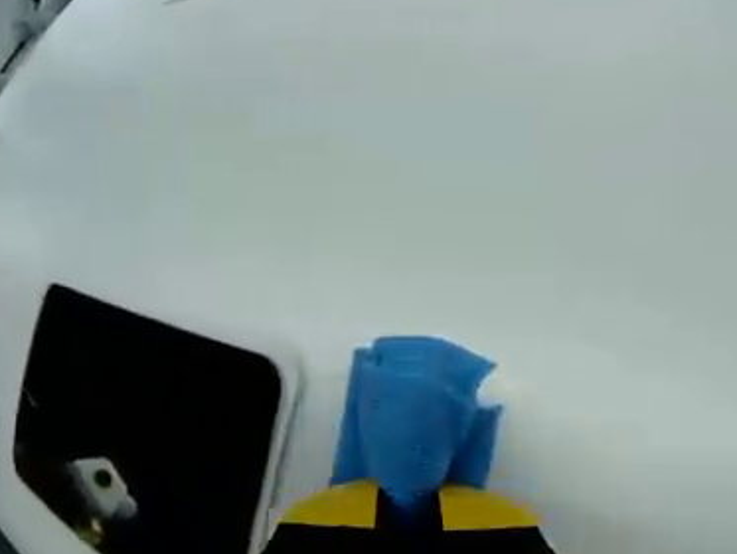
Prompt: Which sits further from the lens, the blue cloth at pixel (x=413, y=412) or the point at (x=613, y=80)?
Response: point at (x=613, y=80)

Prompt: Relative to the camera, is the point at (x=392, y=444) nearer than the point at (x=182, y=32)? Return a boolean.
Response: True

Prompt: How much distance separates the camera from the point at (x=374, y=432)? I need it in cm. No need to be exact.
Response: 10

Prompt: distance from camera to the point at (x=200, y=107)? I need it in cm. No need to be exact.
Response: 28

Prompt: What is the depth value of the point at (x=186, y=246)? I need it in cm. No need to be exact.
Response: 24

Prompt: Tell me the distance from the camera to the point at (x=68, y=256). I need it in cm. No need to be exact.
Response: 27

